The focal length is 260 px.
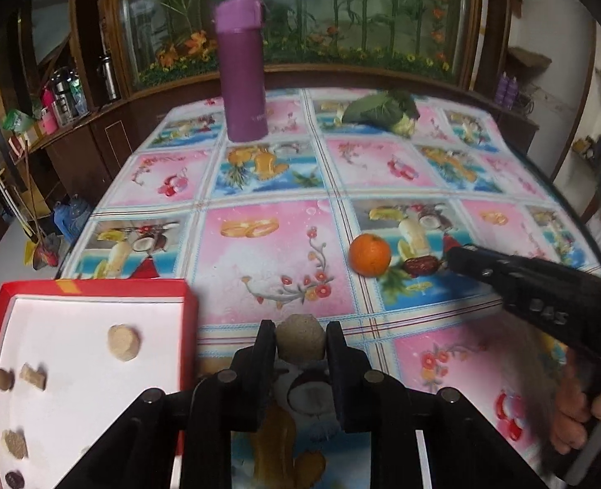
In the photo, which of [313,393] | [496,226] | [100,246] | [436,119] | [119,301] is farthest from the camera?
[436,119]

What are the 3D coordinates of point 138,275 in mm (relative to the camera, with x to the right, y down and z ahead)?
(-147, 26, 197)

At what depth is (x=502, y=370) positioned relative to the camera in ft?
0.440

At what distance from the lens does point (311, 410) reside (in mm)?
131

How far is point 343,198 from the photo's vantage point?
262 mm

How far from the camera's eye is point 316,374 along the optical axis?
14.7 centimetres

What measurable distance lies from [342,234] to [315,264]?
0.042 meters

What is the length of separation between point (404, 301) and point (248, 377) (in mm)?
143

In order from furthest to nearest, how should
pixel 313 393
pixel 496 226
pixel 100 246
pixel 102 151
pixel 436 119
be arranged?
pixel 102 151 > pixel 436 119 > pixel 496 226 > pixel 100 246 > pixel 313 393

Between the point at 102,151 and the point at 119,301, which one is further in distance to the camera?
the point at 102,151

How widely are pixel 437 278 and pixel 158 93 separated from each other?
1353 mm

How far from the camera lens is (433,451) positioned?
1.89 inches

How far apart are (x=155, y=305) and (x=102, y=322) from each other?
0.052m

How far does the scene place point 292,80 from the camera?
1.016m

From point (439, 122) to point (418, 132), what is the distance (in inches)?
3.60

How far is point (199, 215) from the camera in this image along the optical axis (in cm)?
24.7

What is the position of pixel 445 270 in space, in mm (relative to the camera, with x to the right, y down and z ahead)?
(129, 21, 201)

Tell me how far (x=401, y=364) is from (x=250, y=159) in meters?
0.289

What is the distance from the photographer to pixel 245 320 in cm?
17.3

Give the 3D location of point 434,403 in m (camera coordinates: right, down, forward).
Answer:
(0.043, 0.049, 0.061)

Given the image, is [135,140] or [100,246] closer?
[100,246]

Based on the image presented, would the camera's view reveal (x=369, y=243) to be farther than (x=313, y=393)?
Yes

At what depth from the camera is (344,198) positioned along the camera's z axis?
26.2cm
